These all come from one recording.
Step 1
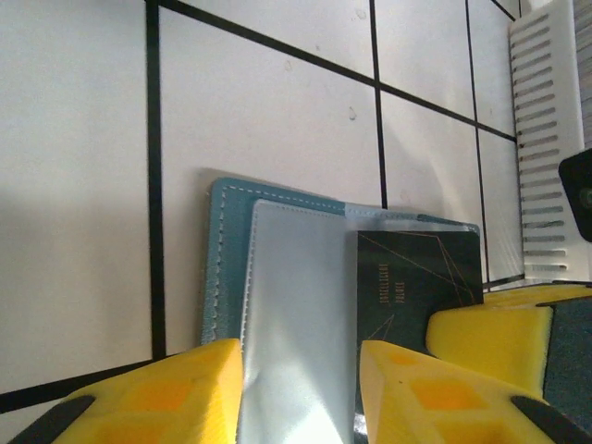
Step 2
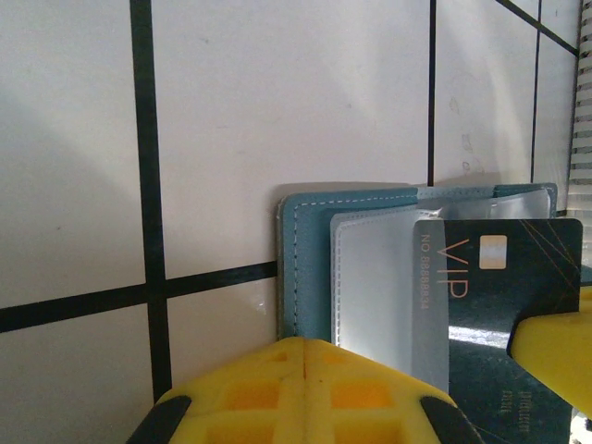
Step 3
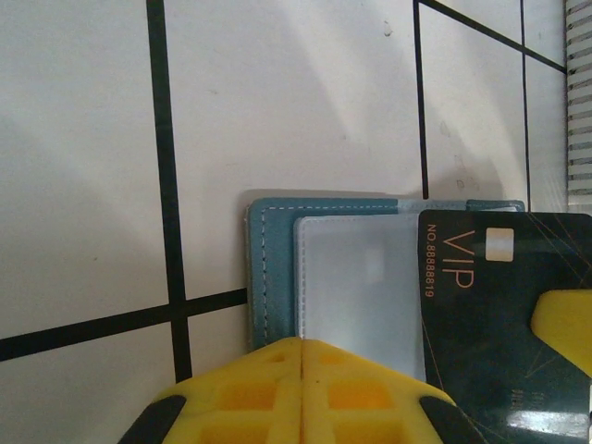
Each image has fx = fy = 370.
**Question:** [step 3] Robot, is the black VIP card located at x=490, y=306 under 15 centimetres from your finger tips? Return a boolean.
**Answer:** true

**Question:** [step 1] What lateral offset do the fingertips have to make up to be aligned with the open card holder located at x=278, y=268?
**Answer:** 0.7 centimetres left

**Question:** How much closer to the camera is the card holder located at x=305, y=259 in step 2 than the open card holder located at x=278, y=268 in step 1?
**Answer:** 2.9 centimetres

